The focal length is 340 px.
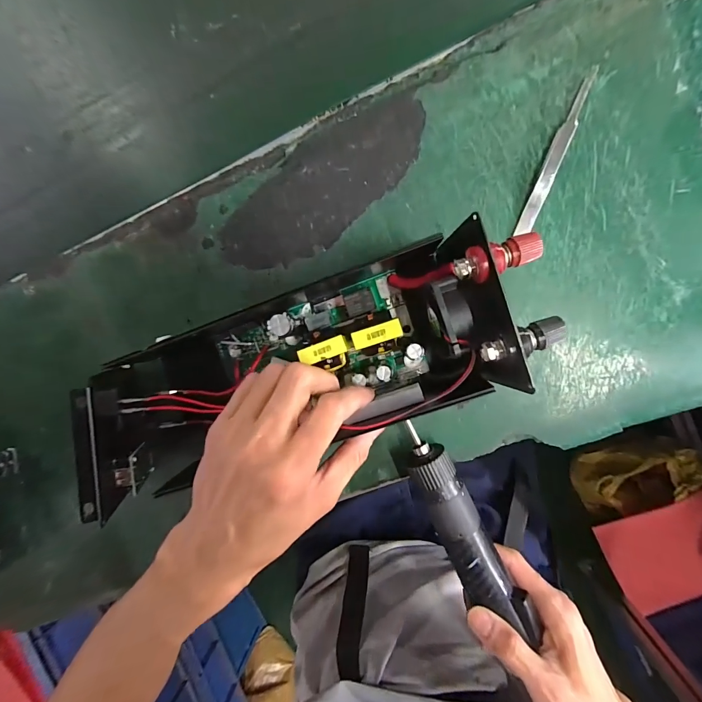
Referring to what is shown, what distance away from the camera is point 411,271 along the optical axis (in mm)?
255

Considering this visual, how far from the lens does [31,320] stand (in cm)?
30.8

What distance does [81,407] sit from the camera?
0.687 feet

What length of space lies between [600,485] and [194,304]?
0.987 metres

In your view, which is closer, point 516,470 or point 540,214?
point 540,214

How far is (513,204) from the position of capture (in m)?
0.250

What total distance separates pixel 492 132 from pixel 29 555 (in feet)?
1.800

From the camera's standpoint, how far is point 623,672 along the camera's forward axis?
0.848 m

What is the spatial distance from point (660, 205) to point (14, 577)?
632mm

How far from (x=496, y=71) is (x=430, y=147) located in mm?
65

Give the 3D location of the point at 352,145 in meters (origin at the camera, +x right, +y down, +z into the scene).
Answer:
(0.001, -0.154, 0.258)

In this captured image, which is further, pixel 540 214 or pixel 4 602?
pixel 4 602

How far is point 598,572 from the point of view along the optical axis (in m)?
0.935

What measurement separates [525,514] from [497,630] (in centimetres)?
20.1

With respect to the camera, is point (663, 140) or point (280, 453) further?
point (663, 140)

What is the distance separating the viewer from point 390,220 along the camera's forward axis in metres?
0.261

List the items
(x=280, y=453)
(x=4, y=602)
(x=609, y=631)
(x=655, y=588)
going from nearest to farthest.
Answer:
(x=280, y=453) → (x=4, y=602) → (x=655, y=588) → (x=609, y=631)

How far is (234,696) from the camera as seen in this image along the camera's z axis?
79.6cm

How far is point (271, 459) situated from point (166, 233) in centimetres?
21.4

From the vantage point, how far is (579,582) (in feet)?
3.131

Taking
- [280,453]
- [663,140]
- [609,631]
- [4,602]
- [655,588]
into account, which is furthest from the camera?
[609,631]

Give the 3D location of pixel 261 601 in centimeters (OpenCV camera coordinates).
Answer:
(-26.6, 74.5, 102.4)

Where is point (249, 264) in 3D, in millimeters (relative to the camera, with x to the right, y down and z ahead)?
(-82, -69, 277)
